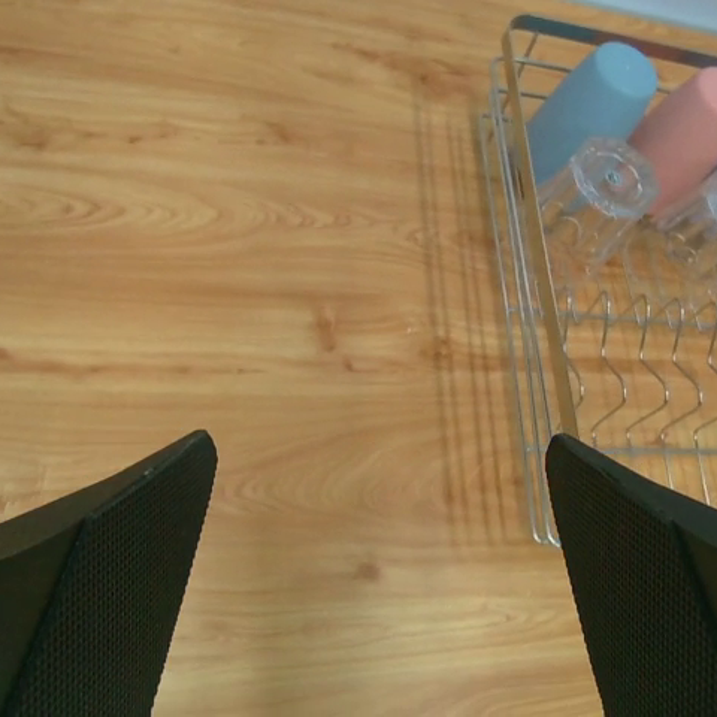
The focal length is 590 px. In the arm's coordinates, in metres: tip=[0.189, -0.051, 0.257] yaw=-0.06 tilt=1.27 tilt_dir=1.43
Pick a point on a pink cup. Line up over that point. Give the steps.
Pink cup: at (689, 133)
Where the gripper would land: (290, 539)
Gap right in the image ≈ 0.275 m
Gap up in the image ≈ 0.297 m
Image right, in the arm's axes = (cos(yaw), sin(yaw)) = (cos(-0.06), sin(-0.06)) = (0.998, -0.060)
Image up, in the arm's axes = (-sin(yaw), cos(yaw)) = (0.060, 0.998)
Move = gap right × image right + gap up × image up = 0.275 × (0.998, -0.060) + 0.297 × (0.060, 0.998) = (0.292, 0.280) m
Goal = tip + move = (0.189, -0.051) + (0.292, 0.280) = (0.481, 0.229) m
Length of the move = √(0.292² + 0.280²) = 0.405 m
Already lined up (within 0.02 m)? 0.405 ≥ 0.02, so no
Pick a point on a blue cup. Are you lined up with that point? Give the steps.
Blue cup: at (602, 100)
Where the gripper would land: (290, 539)
Gap right in the image ≈ 0.190 m
Gap up in the image ≈ 0.294 m
Image right, in the arm's axes = (cos(yaw), sin(yaw)) = (cos(-0.06), sin(-0.06)) = (0.998, -0.060)
Image up, in the arm's axes = (-sin(yaw), cos(yaw)) = (0.060, 0.998)
Move = gap right × image right + gap up × image up = 0.190 × (0.998, -0.060) + 0.294 × (0.060, 0.998) = (0.207, 0.282) m
Goal = tip + move = (0.189, -0.051) + (0.207, 0.282) = (0.396, 0.231) m
Length of the move = √(0.207² + 0.282²) = 0.350 m
Lined up (within 0.02 m)? 0.350 ≥ 0.02, so no
